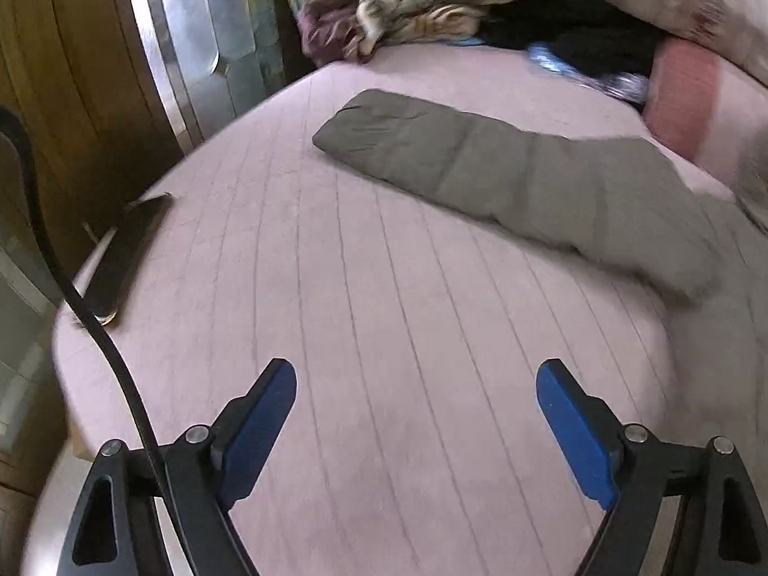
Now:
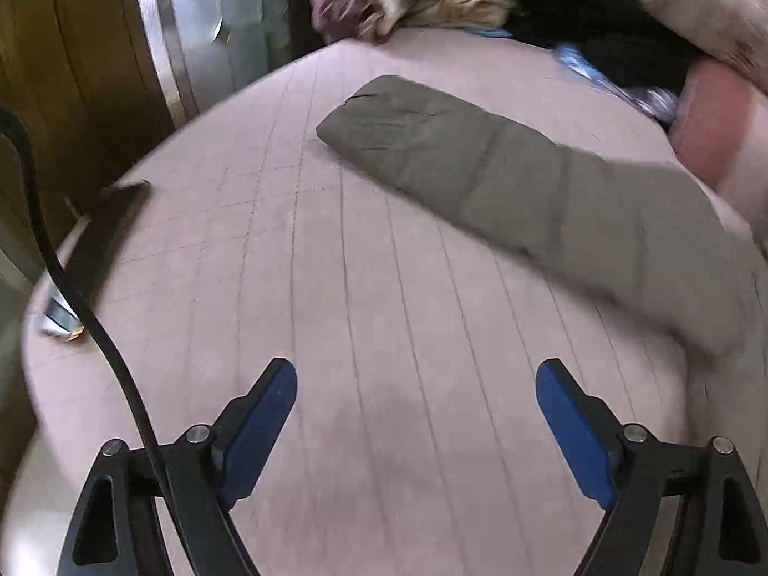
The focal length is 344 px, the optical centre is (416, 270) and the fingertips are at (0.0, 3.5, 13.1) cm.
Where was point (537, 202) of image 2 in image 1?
[503, 178]
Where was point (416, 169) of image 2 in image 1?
[398, 162]
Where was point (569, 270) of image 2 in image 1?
[535, 230]
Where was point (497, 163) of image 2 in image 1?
[468, 151]
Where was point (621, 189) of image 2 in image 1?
[582, 160]
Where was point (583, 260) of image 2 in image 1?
[546, 220]
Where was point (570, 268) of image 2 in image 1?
[536, 228]
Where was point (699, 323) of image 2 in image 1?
[665, 264]
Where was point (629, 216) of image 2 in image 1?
[588, 181]
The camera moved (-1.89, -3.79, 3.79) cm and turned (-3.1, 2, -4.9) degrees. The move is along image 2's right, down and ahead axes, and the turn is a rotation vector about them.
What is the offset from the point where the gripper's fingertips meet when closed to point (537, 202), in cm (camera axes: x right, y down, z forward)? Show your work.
Same point in image 1: (503, 178)
Lens distortion: small
With the camera's turn undone = (503, 178) rotated by (3.1, -2, 4.9) degrees = (500, 166)
Disparity in x = 500 - 537 = -37 px
Pixels from centre = 500 - 416 = 84 px
Depth = (focal length * move right - pixels from centre * move ahead) / disparity = (344 * (-1.89) - 84 * 3.79) / (-37) = (-650.16 - 318.36) / (-37) = -968.52 / (-37) = 26.2 cm
Right of the camera ~ 9.8 cm
Down from the camera ~ -5.5 cm
Offset = (right, down, depth) - fingertips = (9.8, -5.5, 26.2) - (0.0, 3.5, 13.1) = (9.8, -9.0, 13.1) cm
Would the fingertips close on that exact spot? no
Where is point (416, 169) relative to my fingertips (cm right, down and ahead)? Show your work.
Same point in image 1: (398, 162)
Lens distortion: small
With the camera's turn undone = (398, 162) rotated by (3.1, -2, 4.9) degrees = (396, 139)
Disparity in y = 139 - 169 = -30 px
Pixels from centre = 139 - 270 = -131 px
Depth = (focal length * move down - pixels from centre * move ahead) / disparity = (344 * (-3.79) - (-131) * 3.79) / (-30) = (-1303.76 - (-496.49)) / (-30) = -807.27 / (-30) = 26.9 cm
Right of the camera ~ 0.0 cm
Down from the camera ~ -8.1 cm
Offset = (right, down, depth) - fingertips = (0.0, -8.1, 26.9) - (0.0, 3.5, 13.1) = (0.0, -11.6, 13.8) cm
Would the fingertips close on that exact spot? no
